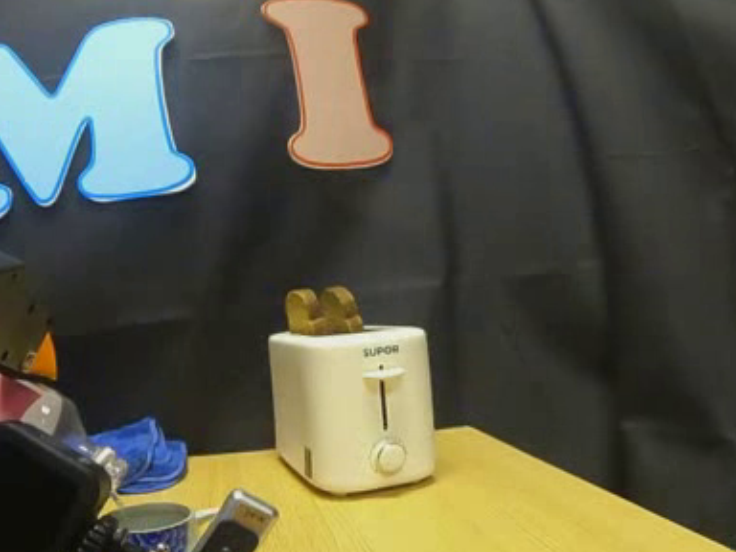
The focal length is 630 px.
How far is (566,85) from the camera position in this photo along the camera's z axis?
0.830 meters

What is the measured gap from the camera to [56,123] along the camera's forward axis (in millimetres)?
711

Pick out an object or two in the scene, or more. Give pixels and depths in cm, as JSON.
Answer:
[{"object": "blue cloth", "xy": [144, 451], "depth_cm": 59.6}, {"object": "white toaster", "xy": [353, 409], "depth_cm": 53.5}]

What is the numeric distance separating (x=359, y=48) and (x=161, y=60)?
286 mm

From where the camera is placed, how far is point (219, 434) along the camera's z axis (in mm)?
737

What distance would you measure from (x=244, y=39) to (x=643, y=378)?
2.405 ft

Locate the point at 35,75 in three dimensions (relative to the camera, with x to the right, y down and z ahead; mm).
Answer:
(-426, -333, 715)

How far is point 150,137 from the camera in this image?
29.38 inches

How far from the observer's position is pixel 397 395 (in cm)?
54.6

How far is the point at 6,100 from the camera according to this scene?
696mm

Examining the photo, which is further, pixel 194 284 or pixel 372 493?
pixel 194 284

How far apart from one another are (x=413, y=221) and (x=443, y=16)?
0.394 metres

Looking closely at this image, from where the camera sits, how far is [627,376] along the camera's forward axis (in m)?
0.739

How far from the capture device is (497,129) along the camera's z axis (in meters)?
0.862

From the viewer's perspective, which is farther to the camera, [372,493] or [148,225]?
[148,225]

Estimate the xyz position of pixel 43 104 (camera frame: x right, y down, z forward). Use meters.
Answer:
(-0.410, -0.279, 0.710)

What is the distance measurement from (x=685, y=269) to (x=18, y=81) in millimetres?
910

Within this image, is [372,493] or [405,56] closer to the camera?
[372,493]
